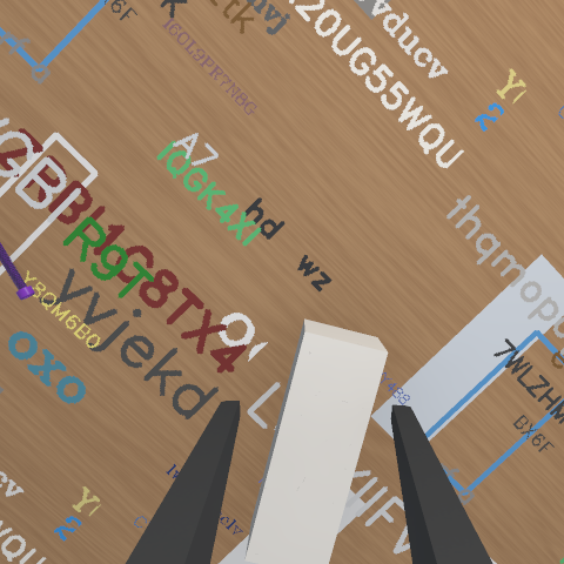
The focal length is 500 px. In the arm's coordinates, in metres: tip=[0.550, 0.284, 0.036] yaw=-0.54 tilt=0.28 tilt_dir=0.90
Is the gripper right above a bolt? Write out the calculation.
Bolt: pixel (9, 267)
Going straight down, the gripper lands at: (315, 406)
Offset right in the picture: about -0.096 m
Offset up in the picture: about 0.037 m
Picture right, in the arm's axes = (cos(yaw), sin(yaw)) = (cos(-0.54), sin(-0.54)) = (0.858, -0.514)
Picture up, in the arm's axes = (-sin(yaw), cos(yaw)) = (0.514, 0.858)
Move = offset right * picture right + offset up * picture up = -0.096 * (0.858, -0.514) + 0.037 * (0.514, 0.858) = (-0.063, 0.081) m
Goal = tip + move = (0.550, 0.284) + (-0.063, 0.081) = (0.487, 0.365) m
Length of the move = sqrt((-0.063)^2 + 0.081^2) = 0.103 m
Lined up (within 0.02 m)? 0.103 >= 0.02, so no
